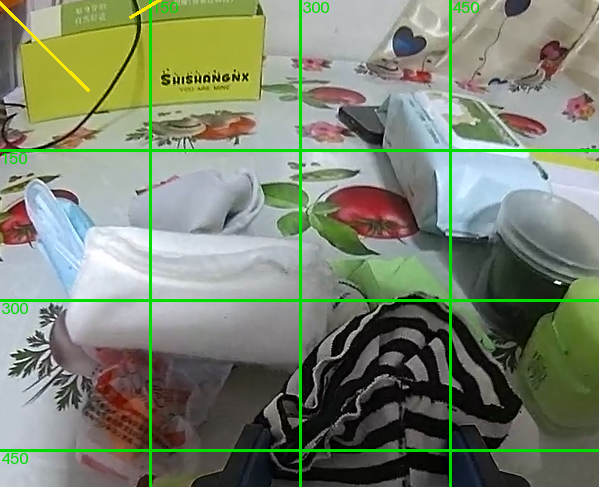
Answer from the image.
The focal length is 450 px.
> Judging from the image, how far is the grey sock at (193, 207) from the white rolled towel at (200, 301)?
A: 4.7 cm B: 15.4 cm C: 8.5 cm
A
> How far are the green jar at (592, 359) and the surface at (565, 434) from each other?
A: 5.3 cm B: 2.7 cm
A
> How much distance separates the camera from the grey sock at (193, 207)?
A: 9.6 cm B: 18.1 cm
B
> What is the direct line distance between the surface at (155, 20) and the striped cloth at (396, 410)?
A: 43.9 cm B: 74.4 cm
A
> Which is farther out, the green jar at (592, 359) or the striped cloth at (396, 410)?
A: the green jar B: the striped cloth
A
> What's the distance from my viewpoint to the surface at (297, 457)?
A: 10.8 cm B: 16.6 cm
A
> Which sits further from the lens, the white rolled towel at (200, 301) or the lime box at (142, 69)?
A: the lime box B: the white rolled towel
A
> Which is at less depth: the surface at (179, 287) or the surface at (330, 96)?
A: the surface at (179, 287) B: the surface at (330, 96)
A
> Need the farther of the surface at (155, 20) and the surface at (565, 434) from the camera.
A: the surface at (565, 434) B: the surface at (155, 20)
B
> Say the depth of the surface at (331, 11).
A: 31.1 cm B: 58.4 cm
B
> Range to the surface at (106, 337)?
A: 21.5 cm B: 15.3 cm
B
